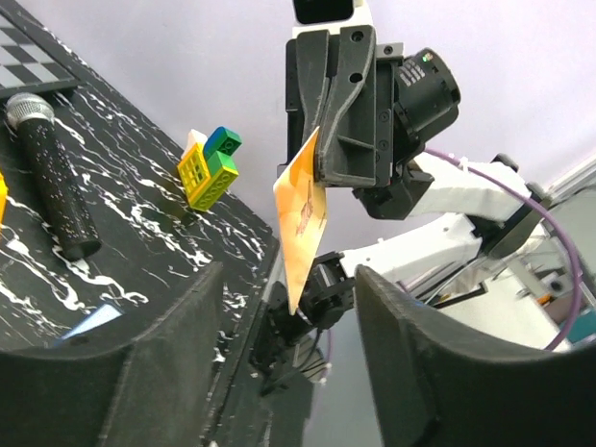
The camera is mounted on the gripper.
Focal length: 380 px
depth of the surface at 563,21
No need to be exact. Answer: From where the picture was taken, the surface at 563,21 is about 59 centimeters away.
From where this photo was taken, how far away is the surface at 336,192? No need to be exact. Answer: From the viewpoint of this photo, the surface at 336,192 is 80 centimeters away.
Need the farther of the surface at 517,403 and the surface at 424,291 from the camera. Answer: Comparing how far the surface at 517,403 and the surface at 424,291 are from the camera, the farther is the surface at 424,291.
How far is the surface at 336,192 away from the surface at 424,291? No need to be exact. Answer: Going straight from the surface at 336,192 to the surface at 424,291 covers 29 centimeters.
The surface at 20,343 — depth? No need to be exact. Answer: The depth of the surface at 20,343 is 31 centimeters.
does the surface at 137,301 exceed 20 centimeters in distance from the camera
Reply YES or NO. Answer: YES.
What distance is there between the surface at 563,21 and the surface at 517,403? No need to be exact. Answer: The straight-line distance between the surface at 563,21 and the surface at 517,403 is 75 centimeters.
